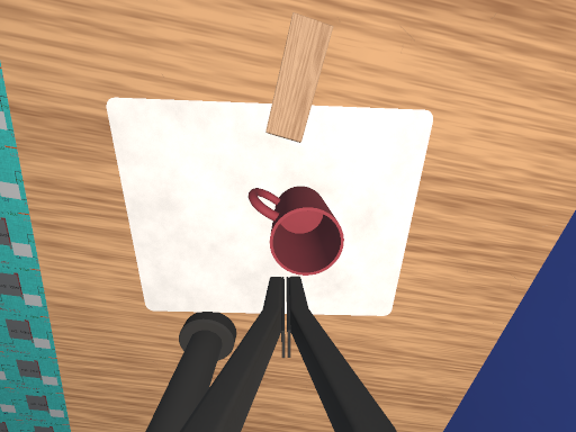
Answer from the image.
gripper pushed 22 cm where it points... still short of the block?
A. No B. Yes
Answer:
A
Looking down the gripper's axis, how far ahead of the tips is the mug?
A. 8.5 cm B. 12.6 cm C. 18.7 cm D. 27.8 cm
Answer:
C
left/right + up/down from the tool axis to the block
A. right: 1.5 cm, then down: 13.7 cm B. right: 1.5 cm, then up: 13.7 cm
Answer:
B
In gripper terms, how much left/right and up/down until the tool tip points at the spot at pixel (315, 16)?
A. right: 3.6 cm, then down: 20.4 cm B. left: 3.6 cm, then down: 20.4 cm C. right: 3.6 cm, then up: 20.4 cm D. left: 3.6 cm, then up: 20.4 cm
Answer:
C
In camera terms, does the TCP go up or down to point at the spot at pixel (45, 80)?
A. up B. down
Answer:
A
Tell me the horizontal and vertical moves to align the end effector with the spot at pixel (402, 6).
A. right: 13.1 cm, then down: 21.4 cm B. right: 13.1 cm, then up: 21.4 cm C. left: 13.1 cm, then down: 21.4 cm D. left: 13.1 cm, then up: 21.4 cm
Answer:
B
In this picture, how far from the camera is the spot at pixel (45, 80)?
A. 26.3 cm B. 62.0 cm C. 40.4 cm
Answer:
A
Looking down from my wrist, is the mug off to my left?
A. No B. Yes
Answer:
A
